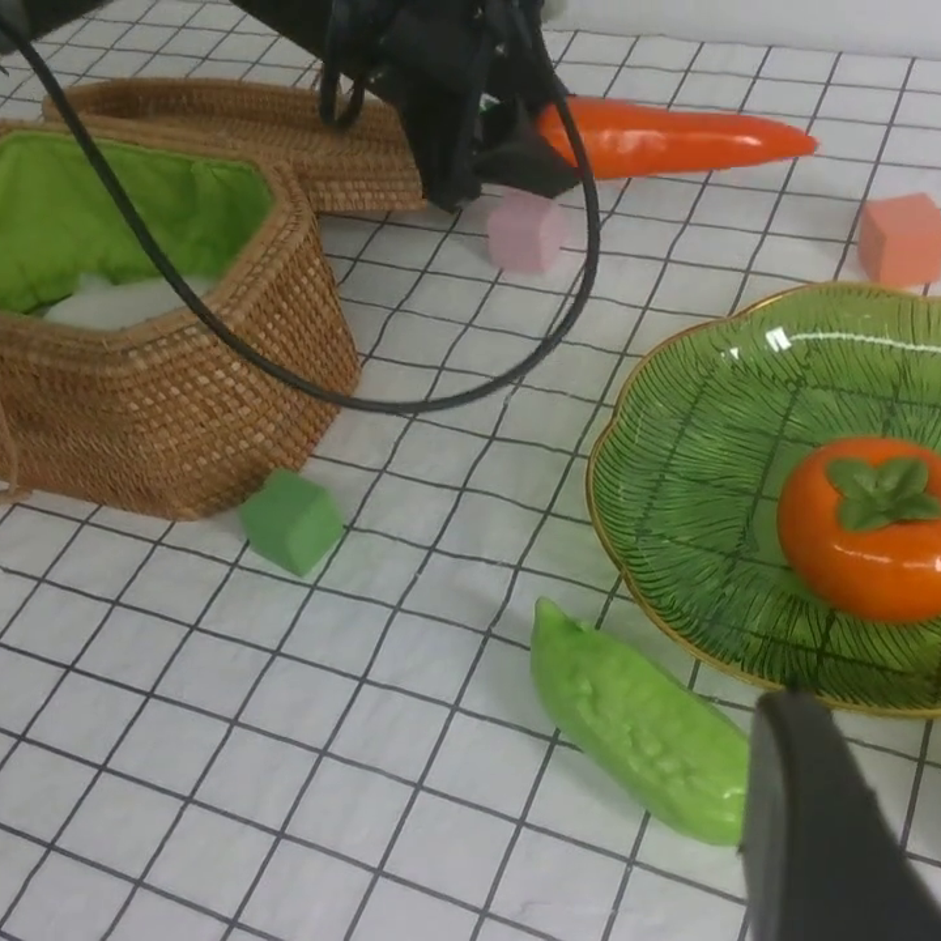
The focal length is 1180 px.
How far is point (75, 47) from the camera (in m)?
1.03
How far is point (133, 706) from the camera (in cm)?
56.7
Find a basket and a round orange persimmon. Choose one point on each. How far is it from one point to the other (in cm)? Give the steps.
Basket: pixel (128, 420), depth ≈ 57.4 cm
Round orange persimmon: pixel (882, 514), depth ≈ 50.0 cm
Difference in the image plane ≈ 34.0 cm
Depth difference = 57.4 - 50.0 = 7.4 cm
Straight-line distance = sqrt(difference in the image plane^2 + depth difference^2) = sqrt(34.0^2 + 7.4^2) = 34.8 cm
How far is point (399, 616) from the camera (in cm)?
57.6
